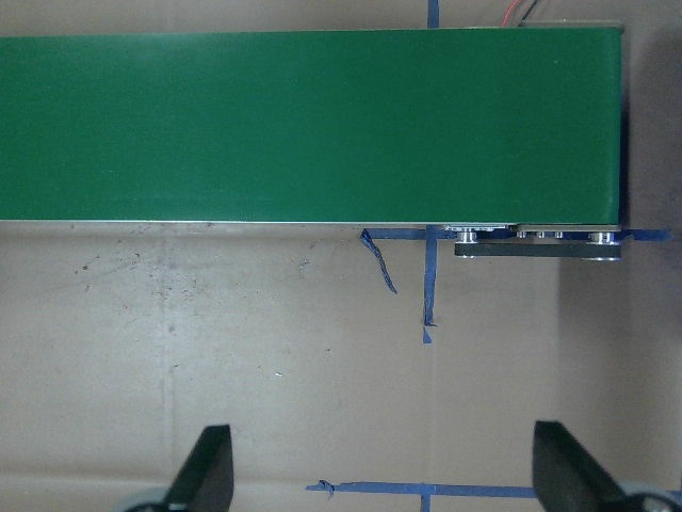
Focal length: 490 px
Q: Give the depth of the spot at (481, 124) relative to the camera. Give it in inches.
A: 15.0 inches or so.
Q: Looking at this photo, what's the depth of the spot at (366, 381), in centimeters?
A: Estimated at 46.5 centimeters.
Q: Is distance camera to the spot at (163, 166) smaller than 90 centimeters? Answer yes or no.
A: Yes.
